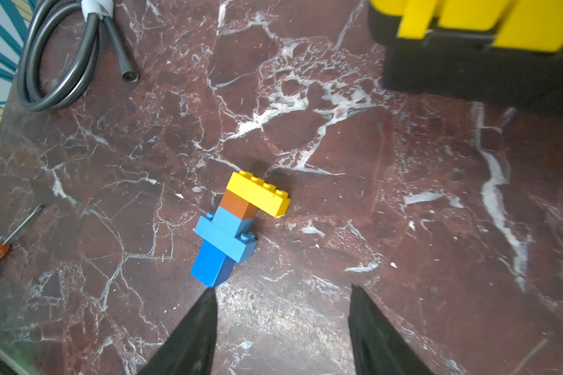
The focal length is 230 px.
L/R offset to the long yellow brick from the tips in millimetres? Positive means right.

-37

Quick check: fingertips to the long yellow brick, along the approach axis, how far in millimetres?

151

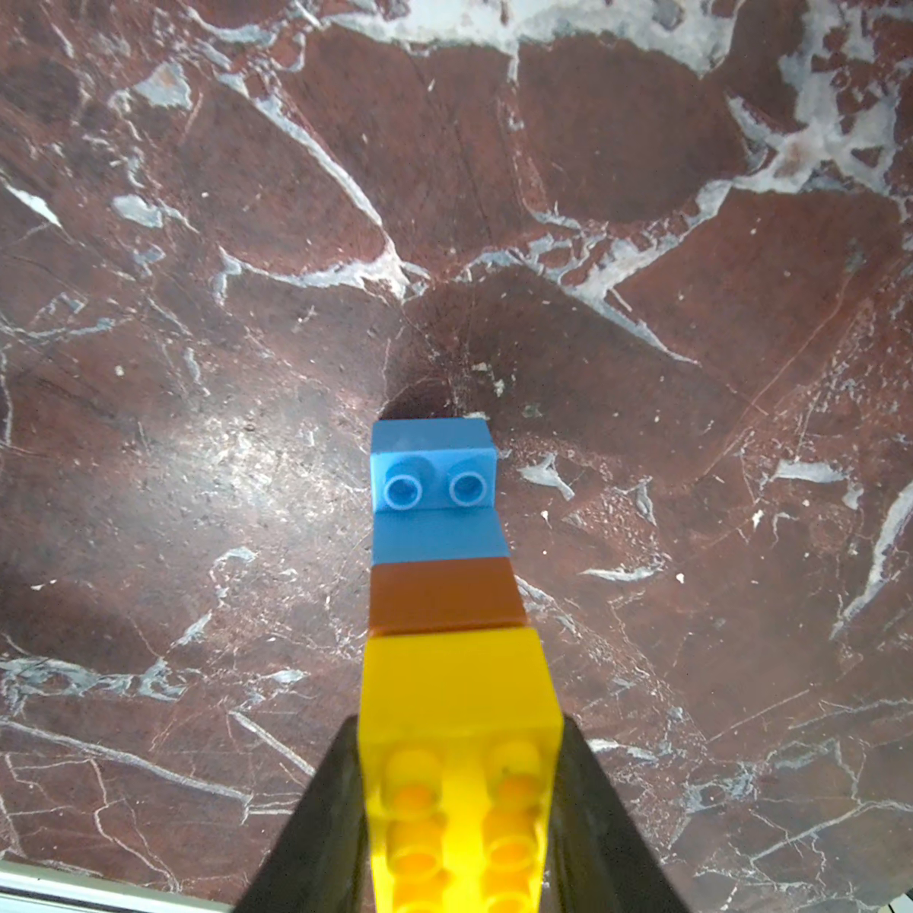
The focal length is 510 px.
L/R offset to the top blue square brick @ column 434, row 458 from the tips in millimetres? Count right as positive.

-6

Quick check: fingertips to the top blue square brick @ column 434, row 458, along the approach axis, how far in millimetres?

48

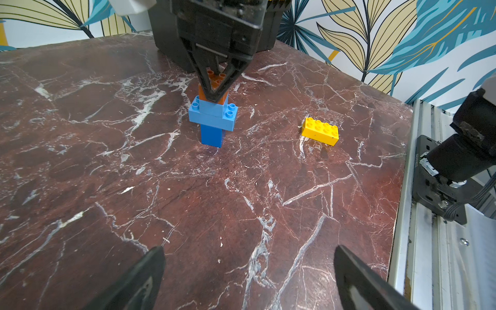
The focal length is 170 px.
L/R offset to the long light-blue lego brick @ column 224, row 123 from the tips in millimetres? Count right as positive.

-32

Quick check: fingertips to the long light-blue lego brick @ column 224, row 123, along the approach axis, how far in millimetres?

171

